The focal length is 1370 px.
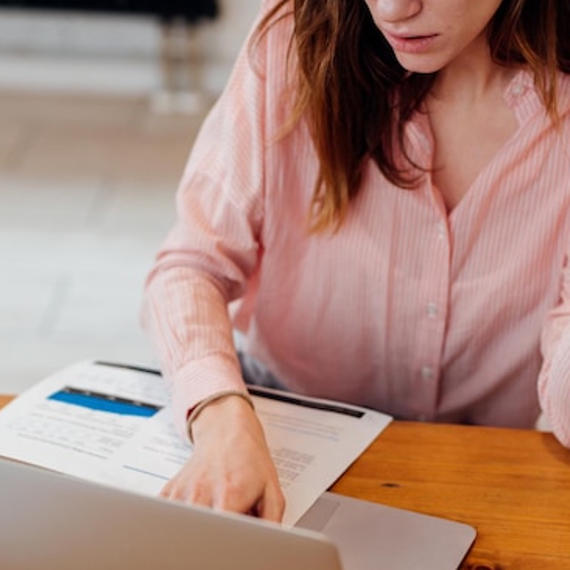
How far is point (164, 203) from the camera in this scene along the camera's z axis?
3.31 metres

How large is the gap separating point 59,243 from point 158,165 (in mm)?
464

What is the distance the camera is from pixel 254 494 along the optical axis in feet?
3.53

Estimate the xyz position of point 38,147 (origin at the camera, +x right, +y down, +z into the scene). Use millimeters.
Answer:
(-650, -363, 3584)

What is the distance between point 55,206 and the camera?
3.28 metres

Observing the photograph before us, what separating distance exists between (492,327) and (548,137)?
22cm

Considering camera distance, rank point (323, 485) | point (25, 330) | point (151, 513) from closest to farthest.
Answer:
point (151, 513)
point (323, 485)
point (25, 330)

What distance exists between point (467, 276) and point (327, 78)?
27cm

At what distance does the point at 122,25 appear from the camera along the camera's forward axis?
152 inches

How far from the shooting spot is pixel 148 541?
0.88 metres

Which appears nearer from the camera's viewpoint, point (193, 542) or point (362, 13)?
point (193, 542)

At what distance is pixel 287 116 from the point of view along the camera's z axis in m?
1.39

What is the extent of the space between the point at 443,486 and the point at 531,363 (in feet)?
1.23

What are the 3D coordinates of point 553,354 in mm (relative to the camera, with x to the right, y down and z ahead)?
(258, 66, 1325)

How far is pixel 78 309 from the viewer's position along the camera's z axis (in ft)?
9.45

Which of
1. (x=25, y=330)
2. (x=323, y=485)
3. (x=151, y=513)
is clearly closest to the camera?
(x=151, y=513)

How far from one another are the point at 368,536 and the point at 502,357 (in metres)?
0.45

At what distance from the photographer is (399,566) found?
106 cm

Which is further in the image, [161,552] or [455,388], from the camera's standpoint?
[455,388]

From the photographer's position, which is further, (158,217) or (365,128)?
(158,217)

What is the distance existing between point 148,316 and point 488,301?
1.18 ft

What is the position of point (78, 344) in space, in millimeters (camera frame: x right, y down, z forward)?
(-416, 121, 2759)

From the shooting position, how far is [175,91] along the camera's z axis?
153 inches
